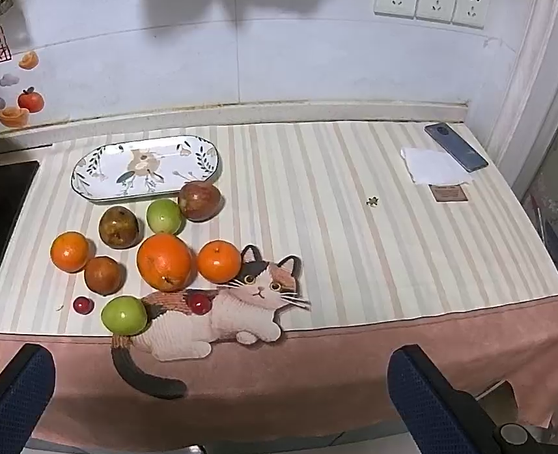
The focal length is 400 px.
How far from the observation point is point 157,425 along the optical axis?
507mm

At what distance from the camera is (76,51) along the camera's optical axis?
65.6cm

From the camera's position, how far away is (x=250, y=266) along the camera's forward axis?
0.607 metres

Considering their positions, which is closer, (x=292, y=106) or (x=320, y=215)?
(x=320, y=215)

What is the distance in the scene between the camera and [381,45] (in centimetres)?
75.6

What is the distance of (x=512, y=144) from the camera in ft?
2.654

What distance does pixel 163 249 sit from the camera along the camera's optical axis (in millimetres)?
536

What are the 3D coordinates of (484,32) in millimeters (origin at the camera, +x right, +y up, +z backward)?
(473, 426, -738)

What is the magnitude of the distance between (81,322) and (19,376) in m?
0.497

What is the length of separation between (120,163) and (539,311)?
819 millimetres

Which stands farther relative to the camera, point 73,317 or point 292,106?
point 292,106

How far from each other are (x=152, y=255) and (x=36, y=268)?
0.232 metres

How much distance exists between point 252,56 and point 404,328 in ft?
1.851

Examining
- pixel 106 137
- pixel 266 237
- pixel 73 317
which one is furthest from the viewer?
pixel 106 137

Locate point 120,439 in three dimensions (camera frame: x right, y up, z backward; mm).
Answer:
(-241, -339, -539)

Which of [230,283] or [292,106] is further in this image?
[292,106]

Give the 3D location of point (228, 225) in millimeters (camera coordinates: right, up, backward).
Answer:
(-83, 2, -657)

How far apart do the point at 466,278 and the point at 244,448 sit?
0.877m

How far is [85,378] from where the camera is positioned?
466mm

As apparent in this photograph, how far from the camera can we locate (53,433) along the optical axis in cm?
52.2

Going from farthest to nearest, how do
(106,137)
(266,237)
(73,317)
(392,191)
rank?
(106,137)
(392,191)
(266,237)
(73,317)

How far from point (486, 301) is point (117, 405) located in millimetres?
576

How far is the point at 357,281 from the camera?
1.979ft
